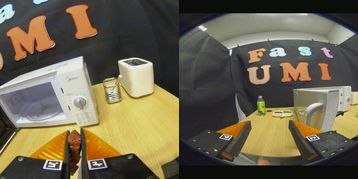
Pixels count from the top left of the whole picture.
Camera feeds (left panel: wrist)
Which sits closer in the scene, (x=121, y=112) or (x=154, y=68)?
(x=121, y=112)

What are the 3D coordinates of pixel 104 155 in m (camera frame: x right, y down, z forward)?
(0.016, 0.066, 0.079)

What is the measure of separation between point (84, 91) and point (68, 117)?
0.483 feet

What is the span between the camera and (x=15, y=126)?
39.0cm

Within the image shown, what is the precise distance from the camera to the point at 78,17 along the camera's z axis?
569mm

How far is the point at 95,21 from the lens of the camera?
58.9 cm

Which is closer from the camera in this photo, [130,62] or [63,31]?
[130,62]

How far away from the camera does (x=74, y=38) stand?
2.077 feet

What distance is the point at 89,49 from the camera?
2.202 ft

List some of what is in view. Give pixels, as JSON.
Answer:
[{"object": "microwave", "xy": [59, 96]}]

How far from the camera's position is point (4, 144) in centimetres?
27.4

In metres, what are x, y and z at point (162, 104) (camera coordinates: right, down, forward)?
(0.290, 0.071, 0.353)

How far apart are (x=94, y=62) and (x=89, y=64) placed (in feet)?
0.137

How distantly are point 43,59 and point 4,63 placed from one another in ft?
1.225

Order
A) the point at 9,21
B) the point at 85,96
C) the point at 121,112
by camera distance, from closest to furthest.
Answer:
the point at 85,96, the point at 121,112, the point at 9,21

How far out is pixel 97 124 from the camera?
0.377 meters

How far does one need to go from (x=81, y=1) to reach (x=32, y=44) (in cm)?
50.1

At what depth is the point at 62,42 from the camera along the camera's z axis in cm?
63.7
